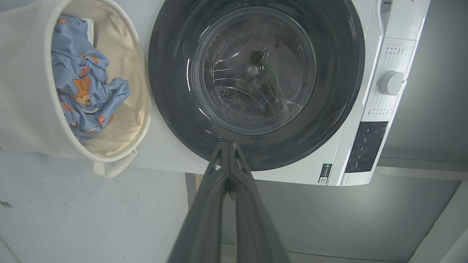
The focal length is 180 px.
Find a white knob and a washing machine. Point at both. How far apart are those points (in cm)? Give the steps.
White knob: at (392, 85), depth ≈ 41.3 cm
Washing machine: at (278, 76), depth ≈ 46.9 cm
Offset across the image ≈ 26.5 cm
Depth offset = 46.9 − 41.3 = 5.6 cm
Total distance = √(offset across the image² + depth offset²) = √(26.5² + 5.6²) = 27.1 cm
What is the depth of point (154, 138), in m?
0.543
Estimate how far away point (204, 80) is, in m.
0.492
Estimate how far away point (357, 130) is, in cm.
46.8
